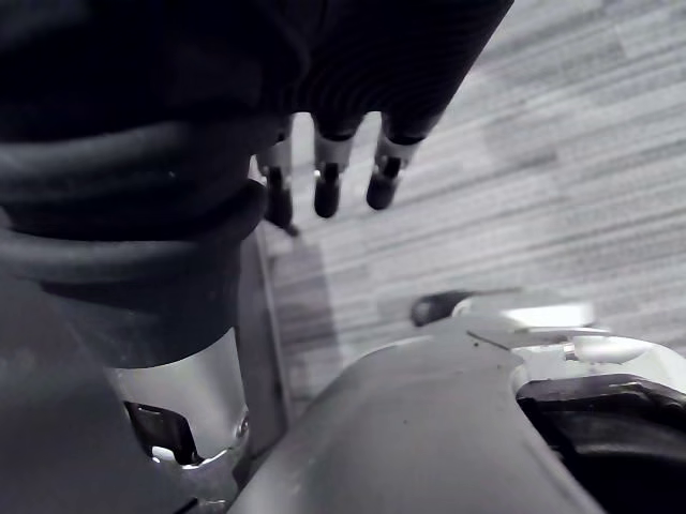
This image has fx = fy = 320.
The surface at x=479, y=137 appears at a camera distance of 57 cm.
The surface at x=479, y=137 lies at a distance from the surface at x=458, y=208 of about 13 cm.
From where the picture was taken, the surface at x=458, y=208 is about 57 cm away.
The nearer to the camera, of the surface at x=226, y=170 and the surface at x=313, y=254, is the surface at x=226, y=170.
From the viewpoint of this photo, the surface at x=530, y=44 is 56 cm away.
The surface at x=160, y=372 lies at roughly 7 cm from the camera.
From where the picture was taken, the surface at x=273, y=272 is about 69 cm away.
